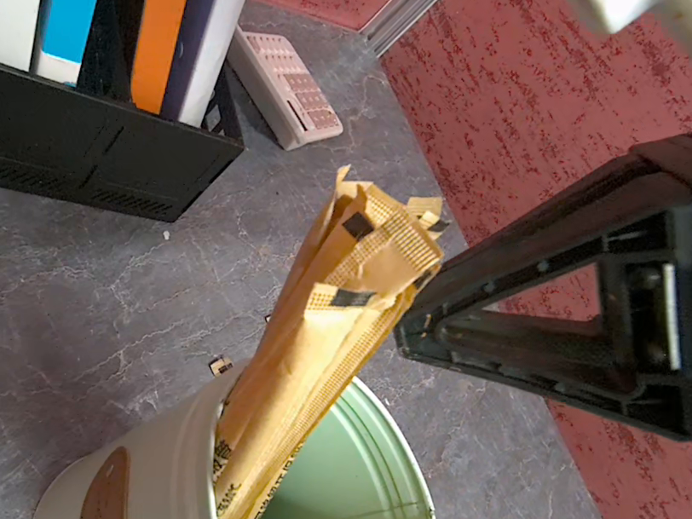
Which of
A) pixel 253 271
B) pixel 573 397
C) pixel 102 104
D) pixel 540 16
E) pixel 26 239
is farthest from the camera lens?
pixel 540 16

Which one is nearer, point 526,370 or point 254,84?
point 526,370

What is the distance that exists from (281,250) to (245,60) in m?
0.182

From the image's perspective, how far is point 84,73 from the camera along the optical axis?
336 millimetres

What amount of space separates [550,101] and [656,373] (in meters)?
0.663

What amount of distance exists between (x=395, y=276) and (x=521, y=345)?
6.6 cm

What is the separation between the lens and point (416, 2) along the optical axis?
86.0 centimetres

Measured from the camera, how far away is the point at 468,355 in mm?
208

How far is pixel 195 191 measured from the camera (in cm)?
39.4

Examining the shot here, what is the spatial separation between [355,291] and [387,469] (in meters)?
0.116

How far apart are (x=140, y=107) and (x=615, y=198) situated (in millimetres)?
246

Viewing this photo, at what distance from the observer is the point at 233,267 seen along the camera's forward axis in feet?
1.473

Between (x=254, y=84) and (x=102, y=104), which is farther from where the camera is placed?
(x=254, y=84)

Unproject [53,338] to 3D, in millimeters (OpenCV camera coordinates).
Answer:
(-169, 43, 302)

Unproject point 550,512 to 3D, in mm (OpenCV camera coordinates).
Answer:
(185, 233, 632)

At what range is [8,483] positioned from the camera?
248 mm

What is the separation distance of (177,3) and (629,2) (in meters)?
0.196

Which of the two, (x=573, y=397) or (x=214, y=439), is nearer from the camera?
(x=214, y=439)

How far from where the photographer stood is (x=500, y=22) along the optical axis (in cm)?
83.0

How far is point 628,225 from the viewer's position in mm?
184

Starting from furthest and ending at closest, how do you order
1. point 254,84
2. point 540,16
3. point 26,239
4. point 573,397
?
point 540,16 > point 254,84 > point 26,239 > point 573,397

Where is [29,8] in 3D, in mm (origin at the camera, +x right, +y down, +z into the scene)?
(-146, -112, 245)

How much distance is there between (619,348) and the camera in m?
0.196
